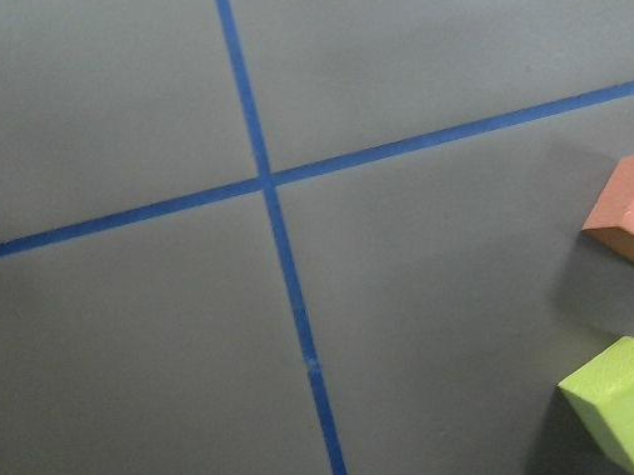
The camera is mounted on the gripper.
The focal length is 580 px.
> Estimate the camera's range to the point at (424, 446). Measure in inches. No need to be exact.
16
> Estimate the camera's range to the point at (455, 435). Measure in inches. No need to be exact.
16
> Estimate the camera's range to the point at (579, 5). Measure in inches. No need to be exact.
16
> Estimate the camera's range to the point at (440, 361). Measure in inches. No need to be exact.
16
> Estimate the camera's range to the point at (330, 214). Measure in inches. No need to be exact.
16
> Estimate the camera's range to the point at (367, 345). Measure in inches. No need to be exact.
16
